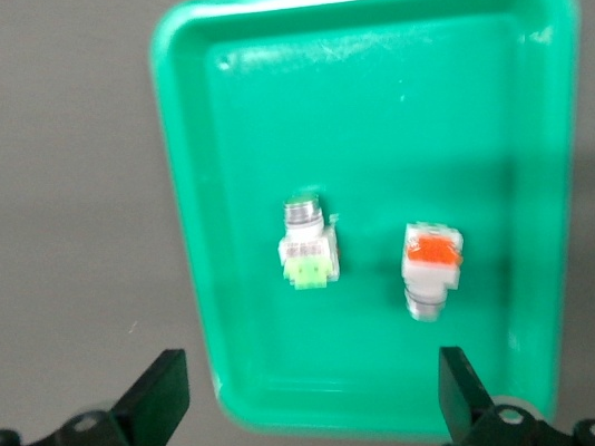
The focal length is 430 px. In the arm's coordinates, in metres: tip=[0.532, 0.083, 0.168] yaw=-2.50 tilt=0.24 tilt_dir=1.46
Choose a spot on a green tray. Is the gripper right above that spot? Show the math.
Green tray: pixel (407, 96)
Spot straight below the gripper: (365, 235)
Gap right in the image ≈ 0.030 m
Gap up in the image ≈ 0.102 m
Image right, in the arm's axes = (cos(yaw), sin(yaw)) = (cos(-2.50), sin(-2.50)) = (-0.801, -0.598)
Image up, in the arm's axes = (-sin(yaw), cos(yaw)) = (0.598, -0.801)
Move = gap right * image right + gap up * image up = 0.030 * (-0.801, -0.598) + 0.102 * (0.598, -0.801) = (0.037, -0.100) m
Goal = tip + move = (0.532, 0.083) + (0.037, -0.100) = (0.569, -0.017) m
Length of the move = sqrt(0.037^2 + (-0.100)^2) = 0.107 m
Lined up (within 0.02 m)? 0.107 >= 0.02, so no
